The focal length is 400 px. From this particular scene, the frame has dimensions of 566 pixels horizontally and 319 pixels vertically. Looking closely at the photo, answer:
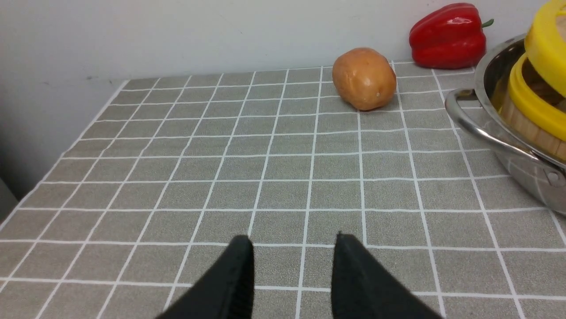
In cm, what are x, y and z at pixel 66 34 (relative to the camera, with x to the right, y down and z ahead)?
(-23.5, -14.0, 43.3)

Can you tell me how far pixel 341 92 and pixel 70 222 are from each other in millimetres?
237

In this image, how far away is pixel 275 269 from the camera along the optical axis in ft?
0.803

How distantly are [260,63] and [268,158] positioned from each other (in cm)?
16.1

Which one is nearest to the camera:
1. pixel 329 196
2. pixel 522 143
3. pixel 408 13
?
pixel 522 143

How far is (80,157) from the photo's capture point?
1.131 ft

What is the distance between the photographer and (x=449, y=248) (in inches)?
9.63

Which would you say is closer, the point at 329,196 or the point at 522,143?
the point at 522,143

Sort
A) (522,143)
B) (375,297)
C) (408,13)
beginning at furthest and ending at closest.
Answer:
1. (408,13)
2. (522,143)
3. (375,297)

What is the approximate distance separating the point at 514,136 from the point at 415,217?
0.258 ft

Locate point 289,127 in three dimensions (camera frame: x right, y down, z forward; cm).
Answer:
(0.4, -3.2, 34.9)

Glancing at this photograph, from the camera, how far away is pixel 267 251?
0.837 feet

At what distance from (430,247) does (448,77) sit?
7.97 inches

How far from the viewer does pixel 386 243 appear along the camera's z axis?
25.1cm

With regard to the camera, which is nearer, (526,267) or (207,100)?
(526,267)

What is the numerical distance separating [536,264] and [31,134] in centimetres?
57.7

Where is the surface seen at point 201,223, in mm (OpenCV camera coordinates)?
(-57, 41, 277)

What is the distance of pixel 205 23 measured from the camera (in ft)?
1.362

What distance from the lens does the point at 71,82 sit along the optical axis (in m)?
0.473

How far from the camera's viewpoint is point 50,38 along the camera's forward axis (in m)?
0.437

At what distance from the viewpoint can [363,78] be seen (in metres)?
0.329

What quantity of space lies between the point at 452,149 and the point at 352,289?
0.816 ft

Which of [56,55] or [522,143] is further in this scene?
[56,55]
